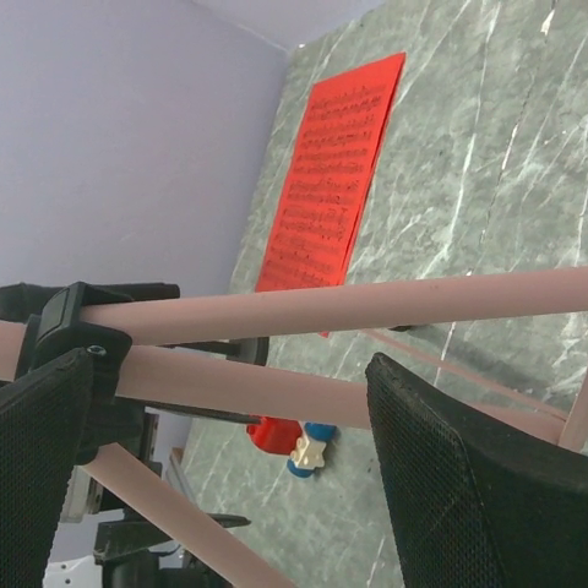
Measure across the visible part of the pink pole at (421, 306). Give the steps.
Physical size ≈ 1.3 cm
Endpoints: (419, 281), (423, 323)
Size in pixels = √((423 - 419)² + (323 - 281)²) = 42 px
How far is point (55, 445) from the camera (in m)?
0.12
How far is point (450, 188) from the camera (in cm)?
43.2
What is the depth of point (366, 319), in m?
0.16
